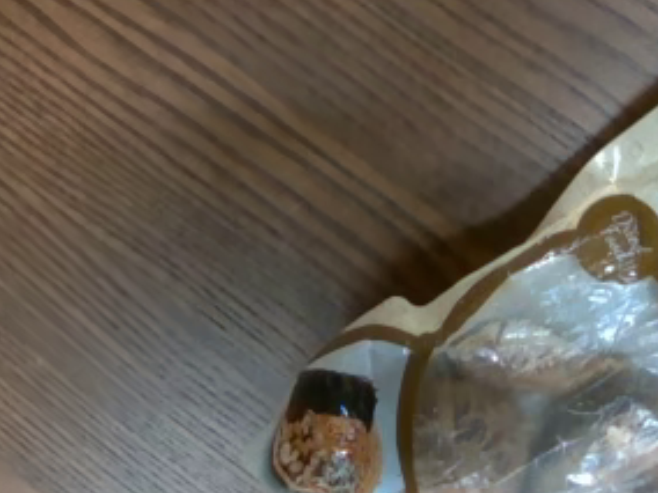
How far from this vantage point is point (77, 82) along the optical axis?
23.4cm

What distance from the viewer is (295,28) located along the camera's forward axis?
0.220 metres

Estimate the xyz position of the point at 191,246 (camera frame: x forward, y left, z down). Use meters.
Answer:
(0.237, 0.044, 0.000)

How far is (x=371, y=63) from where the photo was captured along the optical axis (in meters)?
0.218

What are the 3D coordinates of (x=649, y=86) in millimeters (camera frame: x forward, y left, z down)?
(206, -86, -43)

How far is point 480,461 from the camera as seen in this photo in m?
0.202

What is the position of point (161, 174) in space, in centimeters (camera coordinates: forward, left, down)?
(23.4, 5.2, -2.2)

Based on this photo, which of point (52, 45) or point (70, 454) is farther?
point (70, 454)

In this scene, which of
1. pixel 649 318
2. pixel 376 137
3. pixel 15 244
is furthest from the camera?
pixel 15 244

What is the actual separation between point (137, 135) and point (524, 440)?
0.476ft

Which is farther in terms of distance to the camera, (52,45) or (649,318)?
(52,45)

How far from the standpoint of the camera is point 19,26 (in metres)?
0.234

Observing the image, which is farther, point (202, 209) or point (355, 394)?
point (202, 209)

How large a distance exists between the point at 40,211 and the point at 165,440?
0.087 m

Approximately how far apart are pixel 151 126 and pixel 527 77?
0.112 meters

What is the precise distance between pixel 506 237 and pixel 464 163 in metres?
0.025

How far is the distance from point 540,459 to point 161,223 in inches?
5.22

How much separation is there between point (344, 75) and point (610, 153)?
0.251 ft

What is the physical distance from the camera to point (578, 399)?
199mm

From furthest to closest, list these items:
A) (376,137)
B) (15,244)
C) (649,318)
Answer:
(15,244)
(376,137)
(649,318)

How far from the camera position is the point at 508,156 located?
21.5cm

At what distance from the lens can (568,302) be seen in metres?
0.199

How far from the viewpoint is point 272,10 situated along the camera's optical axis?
8.66 inches
